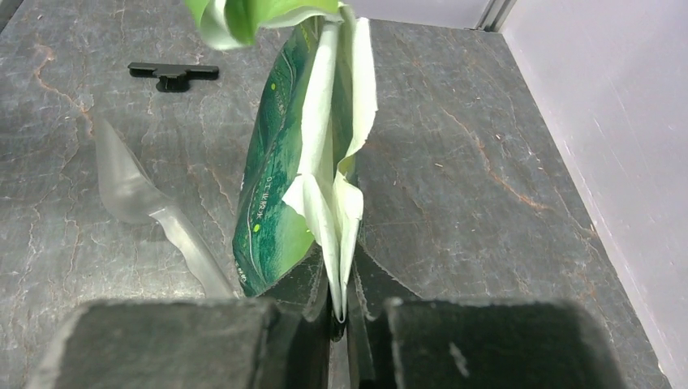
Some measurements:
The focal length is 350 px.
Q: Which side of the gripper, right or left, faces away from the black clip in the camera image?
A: Right.
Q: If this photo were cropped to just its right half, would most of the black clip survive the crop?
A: No.
